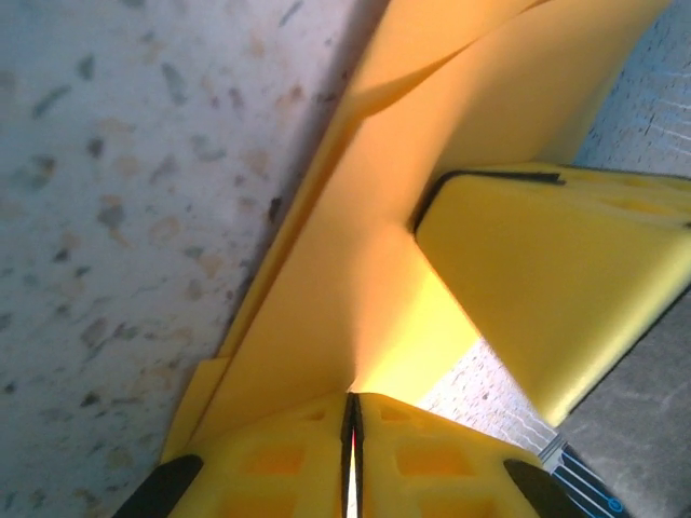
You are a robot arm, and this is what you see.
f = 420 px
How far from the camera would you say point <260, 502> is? 2.2 inches
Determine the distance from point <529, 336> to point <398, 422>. 1.1 inches
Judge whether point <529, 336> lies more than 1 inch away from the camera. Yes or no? yes
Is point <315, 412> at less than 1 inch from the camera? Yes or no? no
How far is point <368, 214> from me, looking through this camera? 2.7 inches
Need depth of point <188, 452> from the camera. 2.5 inches
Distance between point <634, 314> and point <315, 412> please 2.1 inches
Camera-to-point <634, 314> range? 2.2 inches
